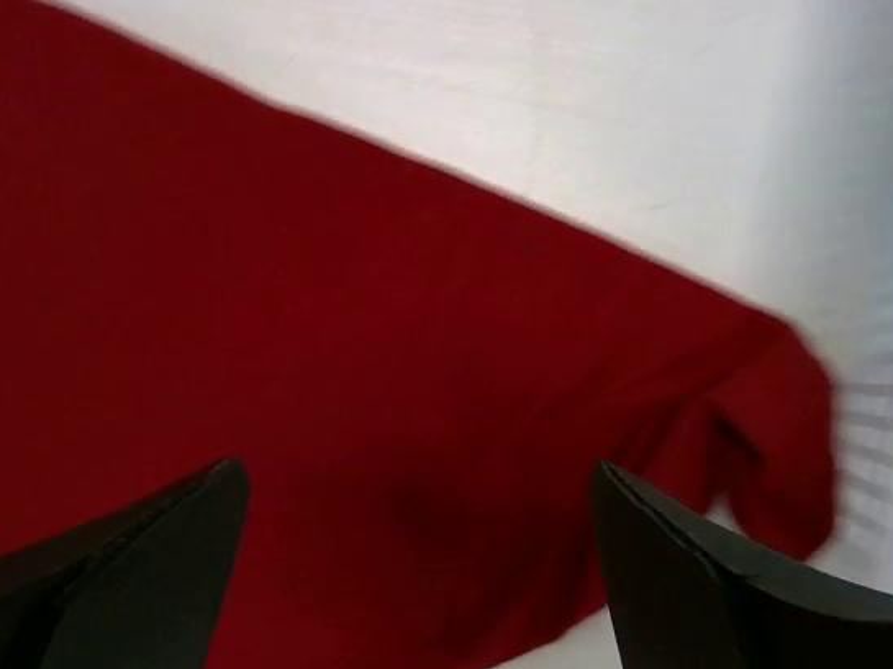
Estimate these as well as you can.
Is the red cloth at column 179, row 274 still farther away than 6 centimetres along the line the tool tip is pointing? Return a boolean. Answer: True
Should the TCP slide left or right to align with the red cloth at column 179, row 274? Answer: Left.
